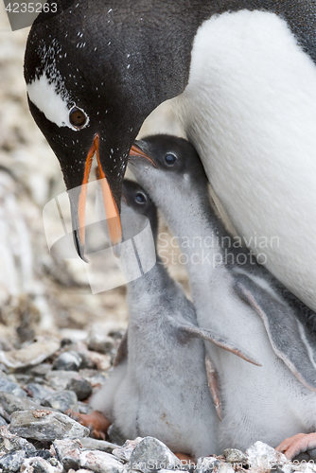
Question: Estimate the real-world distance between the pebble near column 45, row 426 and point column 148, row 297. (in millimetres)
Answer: 144 millimeters

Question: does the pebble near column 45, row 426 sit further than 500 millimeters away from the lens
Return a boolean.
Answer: True

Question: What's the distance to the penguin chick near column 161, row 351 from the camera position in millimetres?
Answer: 706 millimeters

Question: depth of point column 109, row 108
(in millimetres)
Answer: 628 millimeters

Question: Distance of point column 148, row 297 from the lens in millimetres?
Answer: 730 millimeters

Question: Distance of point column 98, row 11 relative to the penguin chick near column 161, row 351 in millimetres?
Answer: 268 millimeters

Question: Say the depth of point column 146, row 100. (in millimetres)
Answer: 644 millimeters

